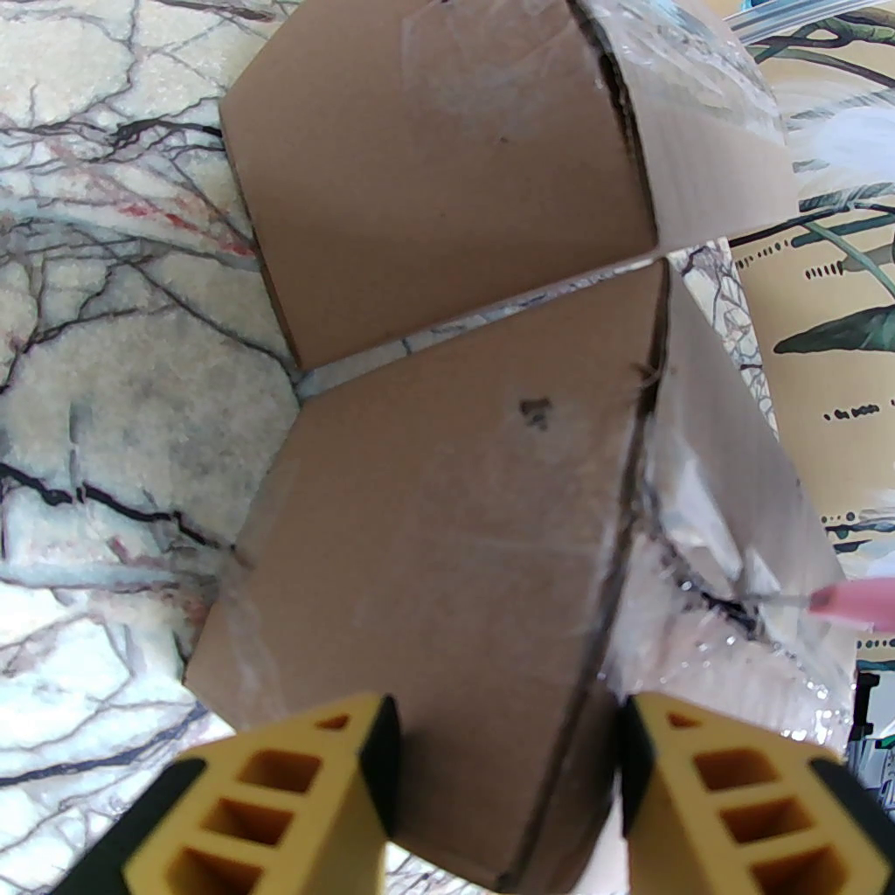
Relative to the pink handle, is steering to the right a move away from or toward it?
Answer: toward
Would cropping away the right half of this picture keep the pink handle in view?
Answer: no
